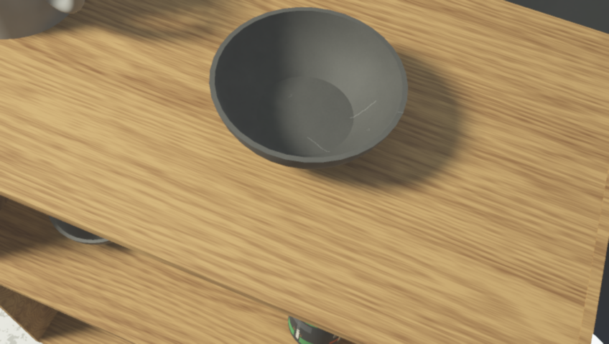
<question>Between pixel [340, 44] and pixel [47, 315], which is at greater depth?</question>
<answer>Pixel [47, 315]</answer>
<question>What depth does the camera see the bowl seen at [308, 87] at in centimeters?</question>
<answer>39.0 cm</answer>
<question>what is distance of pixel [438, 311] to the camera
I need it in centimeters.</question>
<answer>32.4 cm</answer>
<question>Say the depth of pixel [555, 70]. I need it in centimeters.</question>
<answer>41.5 cm</answer>
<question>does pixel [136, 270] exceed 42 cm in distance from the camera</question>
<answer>Yes</answer>
